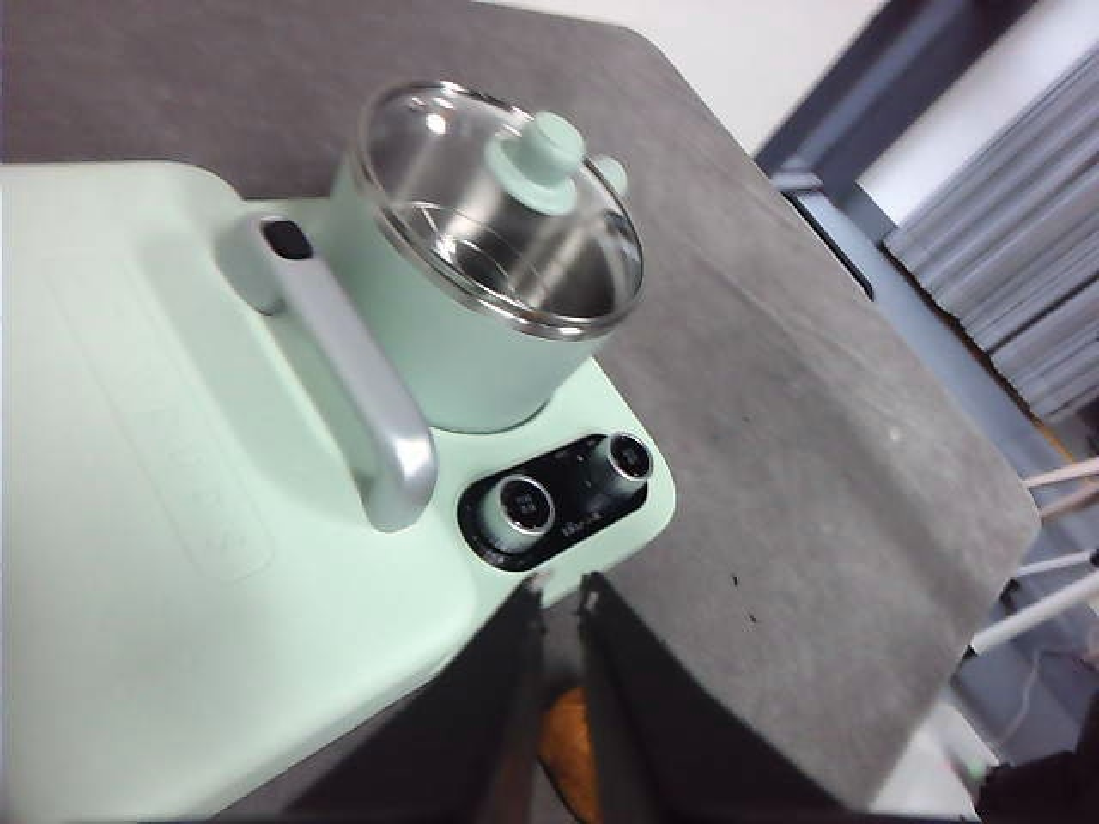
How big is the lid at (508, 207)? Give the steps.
True span ≈ 15.3 cm
Edges: (379, 99), (629, 309)
Apparent span = √((629 − 379)² + (309 − 99)²) = 326 px
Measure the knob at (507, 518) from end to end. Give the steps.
True span ≈ 3.6 cm
Edges: (487, 535), (544, 489)
Apparent span = √((544 − 487)² + (535 − 489)²) = 73 px
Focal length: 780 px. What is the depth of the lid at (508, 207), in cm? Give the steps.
Depth = focal length × true span ÷ apparent span = 780 × 15.3 ÷ 326 = 36.6 cm
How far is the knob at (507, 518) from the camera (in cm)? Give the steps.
Depth = focal length × true span ÷ apparent span = 780 × 3.6 ÷ 73 = 38.5 cm
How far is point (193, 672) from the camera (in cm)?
24.1
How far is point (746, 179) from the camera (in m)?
0.95
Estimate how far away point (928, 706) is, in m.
0.56
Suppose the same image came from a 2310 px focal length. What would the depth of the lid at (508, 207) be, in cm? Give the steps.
Depth = focal length × true span ÷ apparent span = 2310 × 15.3 ÷ 326 = 108.4 cm
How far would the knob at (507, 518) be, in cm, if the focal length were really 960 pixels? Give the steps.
Depth = focal length × true span ÷ apparent span = 960 × 3.6 ÷ 73 = 47.3 cm
